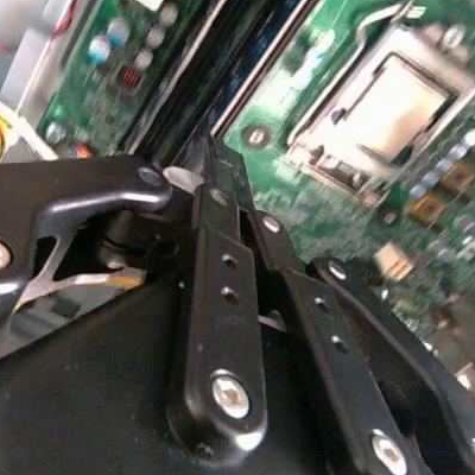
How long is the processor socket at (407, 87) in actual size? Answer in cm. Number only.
6.7
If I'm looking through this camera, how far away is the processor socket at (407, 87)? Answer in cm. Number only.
18.1
